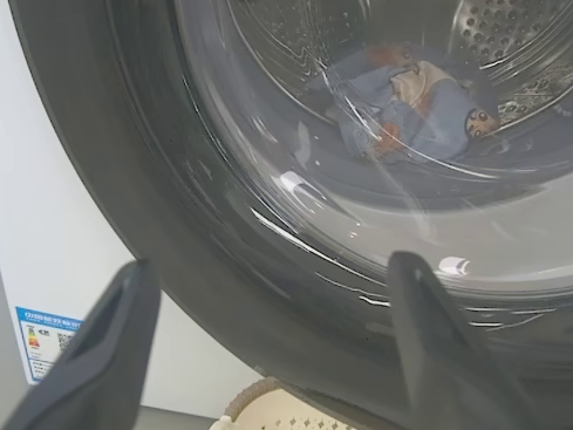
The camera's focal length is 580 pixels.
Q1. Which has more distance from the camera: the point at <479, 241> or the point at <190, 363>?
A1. point at <190, 363>

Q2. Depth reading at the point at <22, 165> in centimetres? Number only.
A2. 39.8

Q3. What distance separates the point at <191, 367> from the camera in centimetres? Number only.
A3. 50.6

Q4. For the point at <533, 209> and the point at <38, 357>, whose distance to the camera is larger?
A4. point at <38, 357>

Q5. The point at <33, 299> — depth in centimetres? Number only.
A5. 47.9

